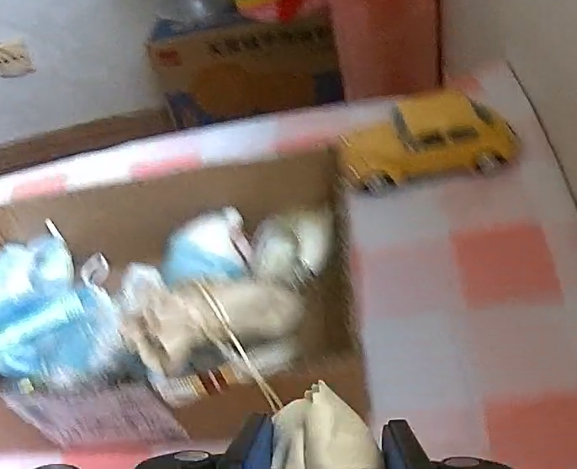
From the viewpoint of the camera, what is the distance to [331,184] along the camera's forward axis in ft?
1.128

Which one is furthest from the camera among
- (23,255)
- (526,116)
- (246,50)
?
(246,50)

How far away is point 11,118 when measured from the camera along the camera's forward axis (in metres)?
1.400

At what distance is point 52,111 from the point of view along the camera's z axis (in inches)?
54.55

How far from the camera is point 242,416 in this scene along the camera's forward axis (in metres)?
0.271

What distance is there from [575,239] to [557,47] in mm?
124

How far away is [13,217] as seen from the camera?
362mm

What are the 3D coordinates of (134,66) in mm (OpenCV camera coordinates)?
(-335, -368, 1306)

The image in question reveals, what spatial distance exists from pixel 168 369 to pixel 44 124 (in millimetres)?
1326

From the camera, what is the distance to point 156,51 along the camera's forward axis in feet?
3.362

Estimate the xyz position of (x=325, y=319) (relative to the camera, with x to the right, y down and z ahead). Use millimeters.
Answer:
(19, 45, 332)

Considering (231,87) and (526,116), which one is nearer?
(526,116)

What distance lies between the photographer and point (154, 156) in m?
0.471

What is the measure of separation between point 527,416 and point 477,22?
1.452 feet

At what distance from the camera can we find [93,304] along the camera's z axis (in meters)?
0.317

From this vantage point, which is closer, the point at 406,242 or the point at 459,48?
the point at 406,242

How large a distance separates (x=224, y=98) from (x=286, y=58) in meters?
0.139

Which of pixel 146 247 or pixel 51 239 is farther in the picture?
pixel 146 247

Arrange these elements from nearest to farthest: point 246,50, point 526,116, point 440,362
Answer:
point 440,362
point 526,116
point 246,50

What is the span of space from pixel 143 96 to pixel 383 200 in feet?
3.549

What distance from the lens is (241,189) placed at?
0.349 meters

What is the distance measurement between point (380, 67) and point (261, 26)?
24.4 cm

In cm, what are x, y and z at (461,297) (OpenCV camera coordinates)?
(9.3, 3.3, 32.9)
